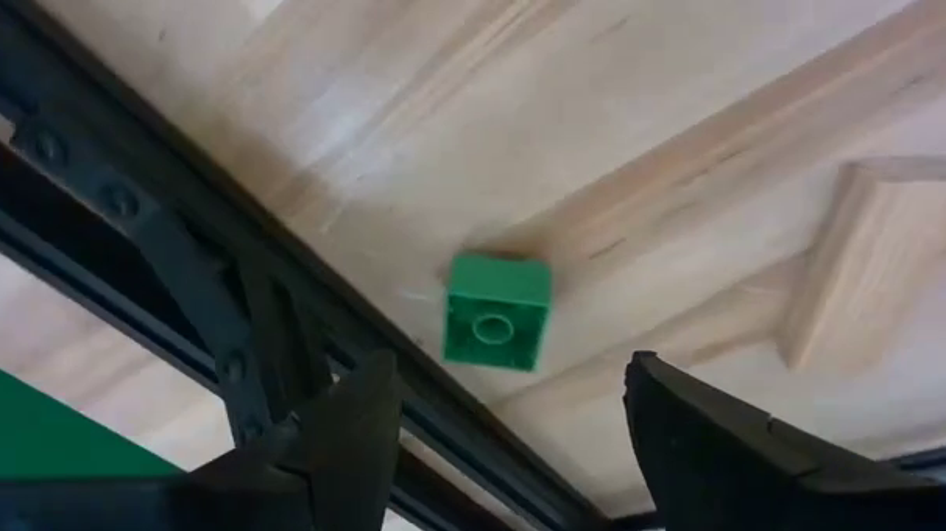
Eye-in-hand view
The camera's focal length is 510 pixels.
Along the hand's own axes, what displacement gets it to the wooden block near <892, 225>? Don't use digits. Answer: Right eleven centimetres; up two centimetres; forward four centimetres.
